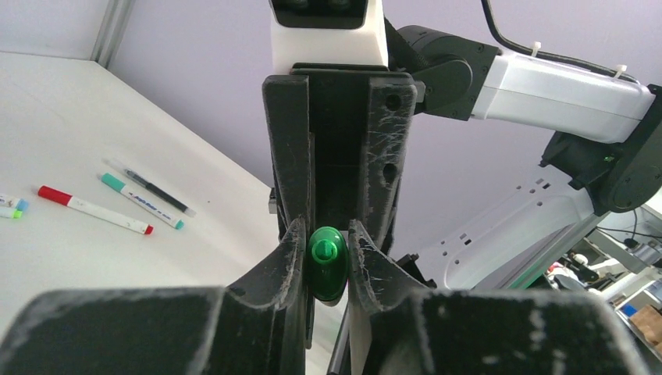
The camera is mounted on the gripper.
distance gripper fingertips→the red cap located at (47, 191)? Give it in millimeters. Tell me briefly.
roughly 388 millimeters

